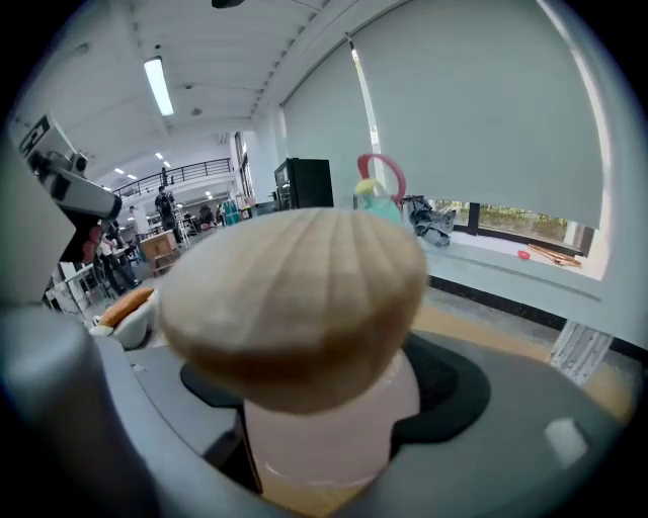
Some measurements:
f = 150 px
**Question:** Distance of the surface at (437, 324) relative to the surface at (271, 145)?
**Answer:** ~343.0 centimetres

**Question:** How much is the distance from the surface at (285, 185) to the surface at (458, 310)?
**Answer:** ~163.2 centimetres

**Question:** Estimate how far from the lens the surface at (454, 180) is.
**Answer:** ~83.5 centimetres

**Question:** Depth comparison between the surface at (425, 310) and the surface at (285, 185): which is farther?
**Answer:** the surface at (285, 185)

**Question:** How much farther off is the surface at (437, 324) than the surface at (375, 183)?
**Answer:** ~8.4 centimetres

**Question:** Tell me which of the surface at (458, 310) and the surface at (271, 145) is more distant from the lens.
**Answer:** the surface at (271, 145)

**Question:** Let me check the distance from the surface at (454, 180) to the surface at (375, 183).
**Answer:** ~117.4 centimetres

